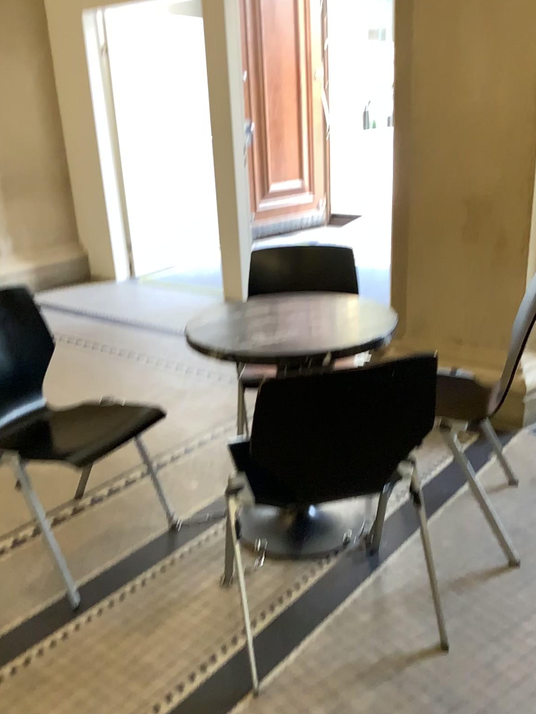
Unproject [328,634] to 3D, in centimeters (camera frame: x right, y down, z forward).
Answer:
(16, 75, 192)

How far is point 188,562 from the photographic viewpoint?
7.48ft

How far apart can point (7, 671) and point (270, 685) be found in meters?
0.69

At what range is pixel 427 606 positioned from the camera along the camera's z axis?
79.0 inches

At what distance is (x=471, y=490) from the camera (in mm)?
2319

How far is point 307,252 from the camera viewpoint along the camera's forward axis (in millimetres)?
2763

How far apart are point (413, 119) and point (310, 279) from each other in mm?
912

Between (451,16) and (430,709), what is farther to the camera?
(451,16)

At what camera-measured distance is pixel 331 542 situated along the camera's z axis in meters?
2.31

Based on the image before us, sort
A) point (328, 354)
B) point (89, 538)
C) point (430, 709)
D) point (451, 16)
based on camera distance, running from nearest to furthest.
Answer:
point (430, 709) < point (328, 354) < point (89, 538) < point (451, 16)

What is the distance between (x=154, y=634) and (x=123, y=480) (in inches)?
35.9

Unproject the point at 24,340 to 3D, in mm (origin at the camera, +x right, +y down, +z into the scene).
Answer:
(-782, -51, 2359)

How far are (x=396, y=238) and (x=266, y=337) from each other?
151cm

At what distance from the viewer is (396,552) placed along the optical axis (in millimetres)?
2253

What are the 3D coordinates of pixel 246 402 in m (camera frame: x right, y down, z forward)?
(-0.08, 0.17, 2.77)

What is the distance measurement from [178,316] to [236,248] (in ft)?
7.04

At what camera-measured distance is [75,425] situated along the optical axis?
2444 mm

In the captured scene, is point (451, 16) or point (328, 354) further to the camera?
point (451, 16)

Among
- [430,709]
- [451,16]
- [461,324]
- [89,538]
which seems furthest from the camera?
[461,324]

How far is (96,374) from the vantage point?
400 cm

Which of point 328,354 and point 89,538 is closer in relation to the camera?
point 328,354

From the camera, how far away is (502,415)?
9.92 ft

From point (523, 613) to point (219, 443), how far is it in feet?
4.99
